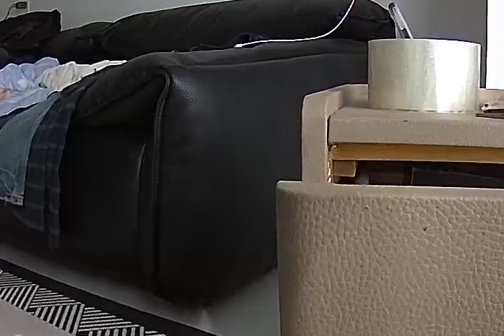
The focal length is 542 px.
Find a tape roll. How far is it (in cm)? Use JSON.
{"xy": [424, 74], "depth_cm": 38.9}
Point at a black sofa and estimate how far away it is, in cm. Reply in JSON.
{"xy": [89, 149], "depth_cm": 103.3}
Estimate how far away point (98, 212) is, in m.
1.043
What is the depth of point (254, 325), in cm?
103.2
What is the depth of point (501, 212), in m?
0.178
